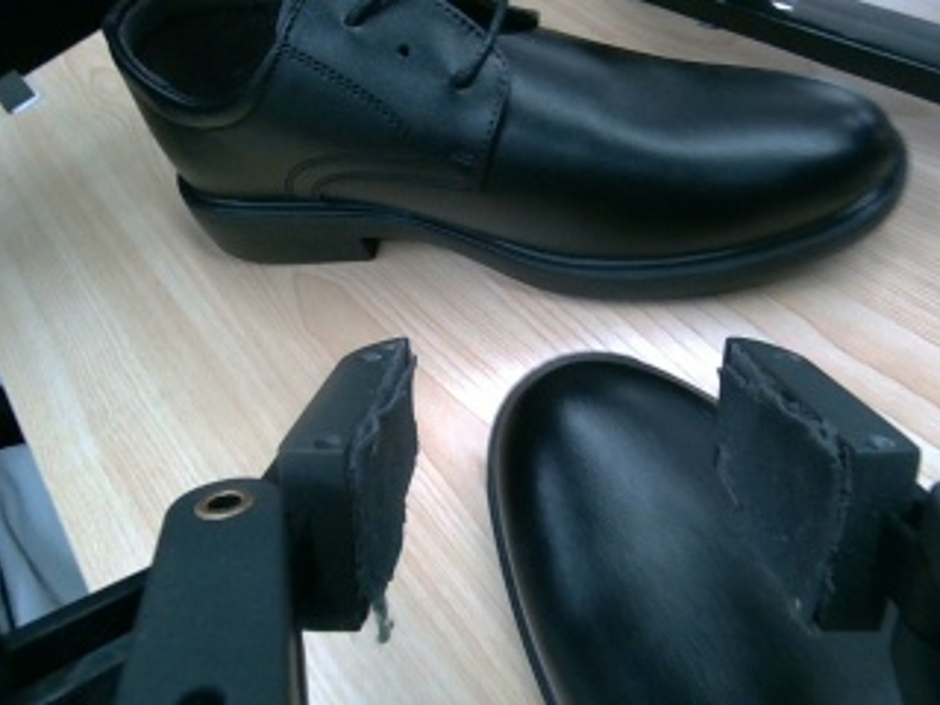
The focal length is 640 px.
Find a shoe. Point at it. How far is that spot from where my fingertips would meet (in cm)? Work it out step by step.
Where the fingertips would meet: pixel (565, 389), depth ~ 11.2 cm
Shoe: pixel (633, 174), depth ~ 20.1 cm
Ahead = object depth - fingertip depth = 20.1 - 11.2 = 8.9 cm
Right of the fingertips ~ 2.8 cm
Down from the fingertips ~ -6.2 cm
Distance = sqrt(ahead**2 + right**2 + down**2) = sqrt(8.9**2 + 2.8**2 + (-6.2)**2) = 11.2 cm
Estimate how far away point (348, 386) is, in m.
0.09
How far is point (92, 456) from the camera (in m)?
0.25
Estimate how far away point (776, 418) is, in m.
0.09
